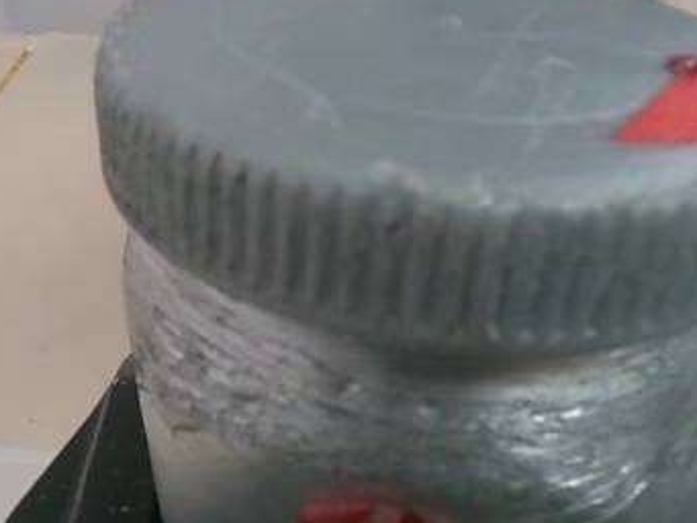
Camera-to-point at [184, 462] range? 2.3 inches
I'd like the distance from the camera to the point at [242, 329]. 2.1 inches
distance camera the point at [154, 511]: 2.4 inches
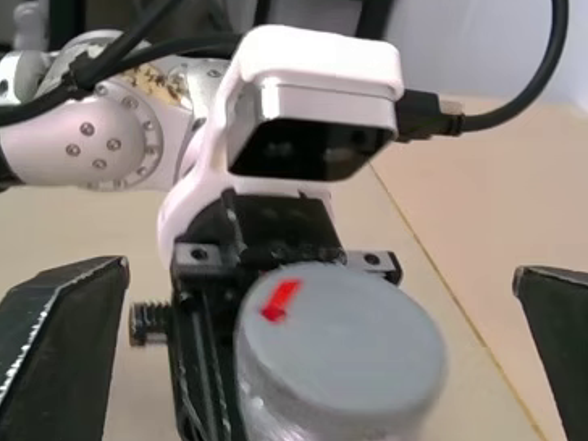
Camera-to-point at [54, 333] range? 2.8 inches
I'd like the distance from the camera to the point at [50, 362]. 2.7 inches
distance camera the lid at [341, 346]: 5.2 inches
